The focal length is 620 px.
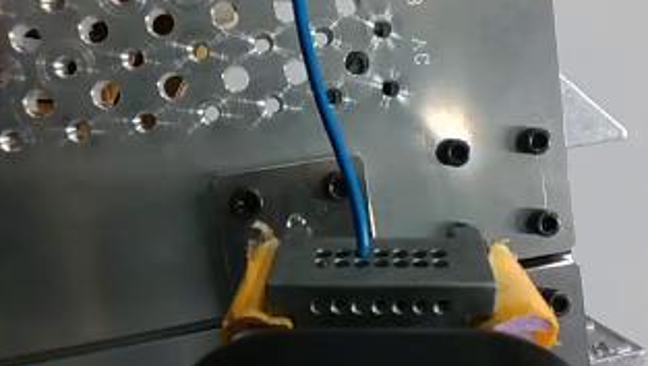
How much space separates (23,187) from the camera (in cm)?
20.2

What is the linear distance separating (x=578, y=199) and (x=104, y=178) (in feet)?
0.58

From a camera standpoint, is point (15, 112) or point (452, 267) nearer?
point (452, 267)

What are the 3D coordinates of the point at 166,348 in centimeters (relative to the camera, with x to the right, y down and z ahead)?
(-5.2, 5.5, 21.1)

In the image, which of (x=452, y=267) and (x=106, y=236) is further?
(x=106, y=236)

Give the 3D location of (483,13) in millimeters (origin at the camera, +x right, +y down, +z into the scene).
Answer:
(55, -59, 212)

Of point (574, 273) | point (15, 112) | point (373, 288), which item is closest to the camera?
point (373, 288)

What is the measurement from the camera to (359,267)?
112 mm

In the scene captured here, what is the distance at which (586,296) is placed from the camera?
0.842 ft

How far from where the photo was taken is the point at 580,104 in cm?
23.5

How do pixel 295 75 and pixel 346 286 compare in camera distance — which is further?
pixel 295 75

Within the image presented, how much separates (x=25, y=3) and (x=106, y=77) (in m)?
0.03

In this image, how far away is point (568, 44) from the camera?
23.3 centimetres

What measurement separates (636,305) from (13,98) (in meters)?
0.25

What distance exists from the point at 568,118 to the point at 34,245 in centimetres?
19.2

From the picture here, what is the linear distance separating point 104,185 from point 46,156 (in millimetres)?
19

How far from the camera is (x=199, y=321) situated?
21.3 cm

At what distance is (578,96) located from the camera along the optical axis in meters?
0.23

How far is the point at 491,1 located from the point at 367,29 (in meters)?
0.04

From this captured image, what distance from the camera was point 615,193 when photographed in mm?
245

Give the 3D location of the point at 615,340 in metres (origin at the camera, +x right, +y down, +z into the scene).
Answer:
(0.123, 0.067, 0.257)

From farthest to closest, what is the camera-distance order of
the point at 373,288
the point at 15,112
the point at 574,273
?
the point at 574,273 > the point at 15,112 > the point at 373,288

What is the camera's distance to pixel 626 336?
0.26 metres
